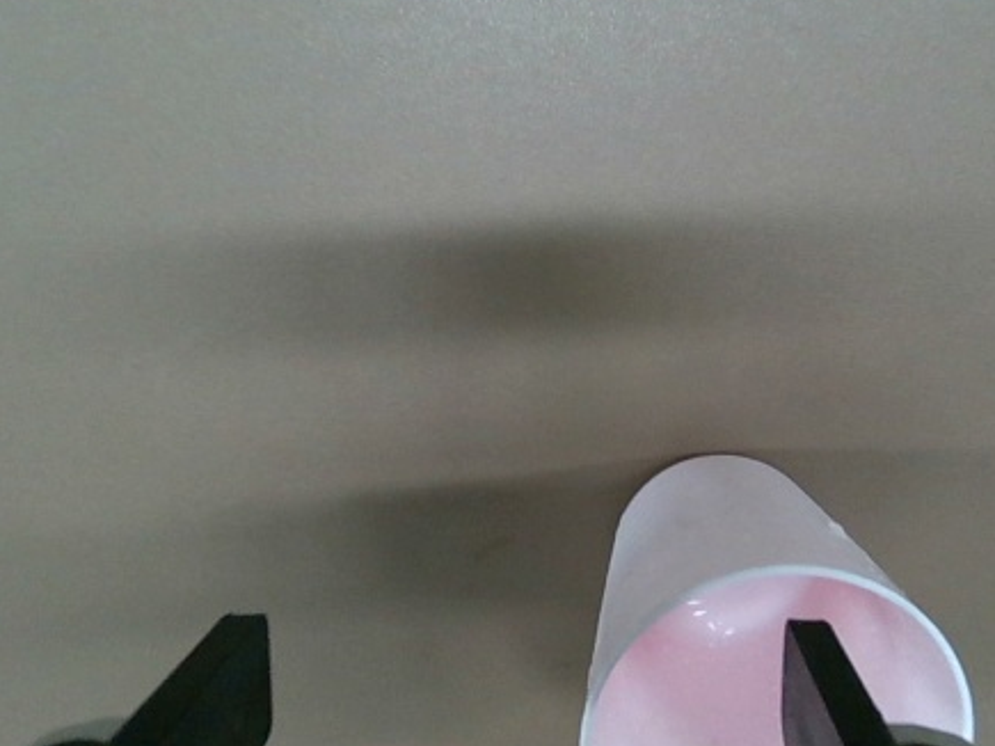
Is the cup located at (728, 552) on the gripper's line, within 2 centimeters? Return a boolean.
false
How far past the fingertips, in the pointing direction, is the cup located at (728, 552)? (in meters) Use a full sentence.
Looking down the gripper's axis, the fingertips are behind the cup located at (728, 552) by 0.010 meters.
